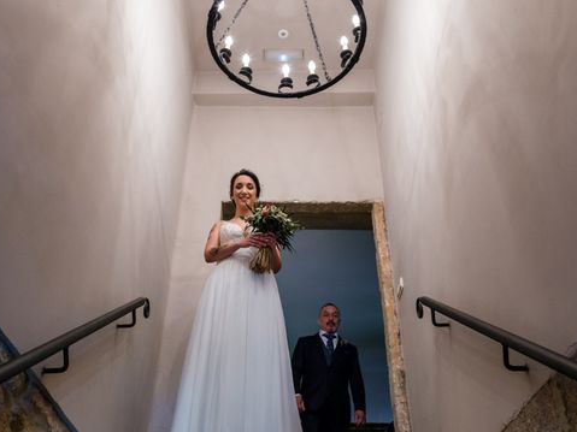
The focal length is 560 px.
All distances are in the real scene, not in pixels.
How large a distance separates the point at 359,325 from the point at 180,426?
6.55 m

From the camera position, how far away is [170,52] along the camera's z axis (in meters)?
4.50

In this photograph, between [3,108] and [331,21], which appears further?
[331,21]

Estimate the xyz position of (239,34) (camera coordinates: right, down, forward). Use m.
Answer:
(-0.49, -1.78, 5.57)

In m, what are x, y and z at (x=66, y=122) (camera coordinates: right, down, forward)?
(-0.89, -0.38, 2.25)

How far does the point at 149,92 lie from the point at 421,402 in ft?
8.59

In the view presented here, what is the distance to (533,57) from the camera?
1896mm

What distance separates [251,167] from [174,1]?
1566 mm

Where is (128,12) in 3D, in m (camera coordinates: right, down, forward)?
(-0.91, -1.16, 3.22)

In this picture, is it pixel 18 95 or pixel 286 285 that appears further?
pixel 286 285

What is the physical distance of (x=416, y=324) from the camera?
11.6 ft

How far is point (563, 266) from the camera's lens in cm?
162

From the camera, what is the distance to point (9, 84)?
5.83 feet

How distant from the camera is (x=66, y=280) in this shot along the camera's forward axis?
7.17ft

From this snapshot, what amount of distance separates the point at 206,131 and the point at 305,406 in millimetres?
2758

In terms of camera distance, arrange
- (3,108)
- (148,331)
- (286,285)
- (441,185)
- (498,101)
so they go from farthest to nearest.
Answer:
(286,285) > (148,331) > (441,185) > (498,101) > (3,108)

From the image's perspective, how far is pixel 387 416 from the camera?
1066 cm

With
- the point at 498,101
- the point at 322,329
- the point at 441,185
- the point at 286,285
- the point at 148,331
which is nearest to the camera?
the point at 498,101

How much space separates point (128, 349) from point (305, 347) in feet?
6.16

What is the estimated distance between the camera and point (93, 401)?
2.47 metres

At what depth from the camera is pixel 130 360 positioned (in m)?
3.19

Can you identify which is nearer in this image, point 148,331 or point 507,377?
point 507,377

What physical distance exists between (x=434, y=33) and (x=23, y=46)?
2.33 meters
